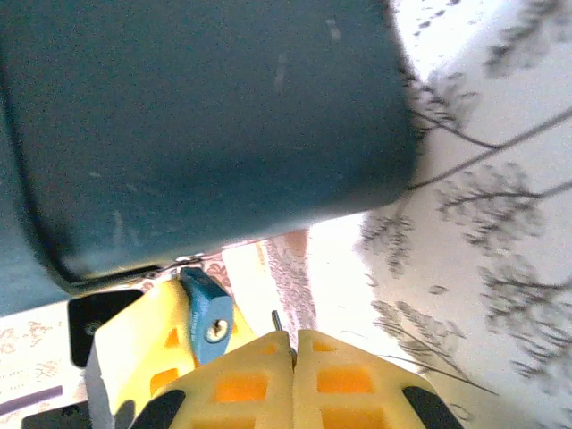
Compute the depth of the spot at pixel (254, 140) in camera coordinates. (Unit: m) From the lens, the spot at pixel (254, 140) is about 0.055 m away.
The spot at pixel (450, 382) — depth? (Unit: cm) The range from the camera to the spot at pixel (450, 382) is 7.3 cm.
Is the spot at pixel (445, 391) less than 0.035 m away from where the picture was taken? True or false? false
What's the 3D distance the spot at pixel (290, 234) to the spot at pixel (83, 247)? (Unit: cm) Measured in 3D, the distance from the spot at pixel (290, 234) to the spot at pixel (83, 247) is 12.1 cm.
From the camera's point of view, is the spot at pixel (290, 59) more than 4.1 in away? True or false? false
